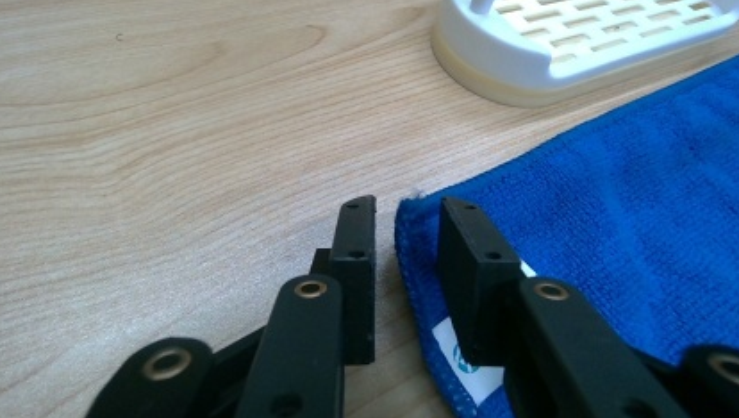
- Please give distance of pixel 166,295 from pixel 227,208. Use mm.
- About 29 millimetres.
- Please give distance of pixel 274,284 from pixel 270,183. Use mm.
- About 33 millimetres.
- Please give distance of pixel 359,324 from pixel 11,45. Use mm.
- About 159 millimetres.
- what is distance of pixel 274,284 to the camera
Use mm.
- About 106 millimetres.
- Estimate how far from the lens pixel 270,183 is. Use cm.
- About 12.2 centimetres.
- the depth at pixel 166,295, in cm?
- About 10.0 centimetres.
